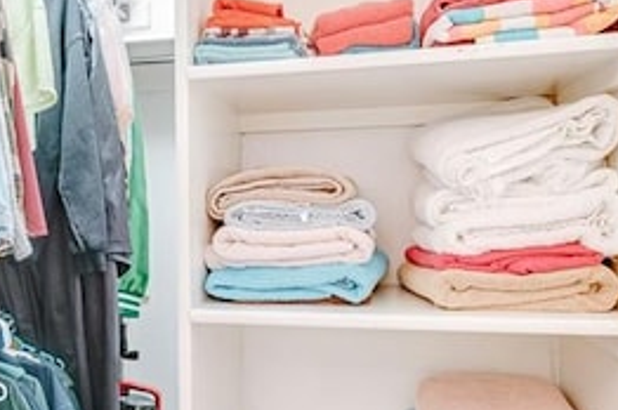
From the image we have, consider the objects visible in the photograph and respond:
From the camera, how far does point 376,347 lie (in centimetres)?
126

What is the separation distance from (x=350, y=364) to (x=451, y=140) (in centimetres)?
48

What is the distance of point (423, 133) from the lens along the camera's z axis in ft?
3.66

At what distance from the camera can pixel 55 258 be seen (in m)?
1.58

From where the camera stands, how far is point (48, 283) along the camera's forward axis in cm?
160

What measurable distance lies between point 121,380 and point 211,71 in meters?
1.24

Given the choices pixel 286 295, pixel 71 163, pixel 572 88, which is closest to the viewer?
pixel 286 295

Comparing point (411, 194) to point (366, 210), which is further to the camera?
point (411, 194)

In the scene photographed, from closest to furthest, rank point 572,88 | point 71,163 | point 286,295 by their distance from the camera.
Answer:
point 286,295 < point 572,88 < point 71,163

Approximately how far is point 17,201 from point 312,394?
2.17ft

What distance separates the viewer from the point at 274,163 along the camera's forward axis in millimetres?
1271

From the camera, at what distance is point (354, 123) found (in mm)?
1252

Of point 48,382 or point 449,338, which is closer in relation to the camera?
point 449,338

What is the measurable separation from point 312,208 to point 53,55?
2.76 feet

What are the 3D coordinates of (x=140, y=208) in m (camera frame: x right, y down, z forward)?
(-0.51, 0.01, 1.88)

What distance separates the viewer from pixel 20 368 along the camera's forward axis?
5.20 feet

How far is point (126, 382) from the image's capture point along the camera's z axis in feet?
6.61

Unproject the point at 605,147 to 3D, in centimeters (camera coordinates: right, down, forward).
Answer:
(39, -8, 100)

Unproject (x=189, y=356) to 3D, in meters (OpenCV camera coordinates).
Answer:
(-0.18, 0.22, 0.93)

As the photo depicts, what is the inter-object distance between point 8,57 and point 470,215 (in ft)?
2.83

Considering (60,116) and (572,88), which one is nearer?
(572,88)

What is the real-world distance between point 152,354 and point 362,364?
3.37 feet

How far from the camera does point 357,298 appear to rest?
985 millimetres
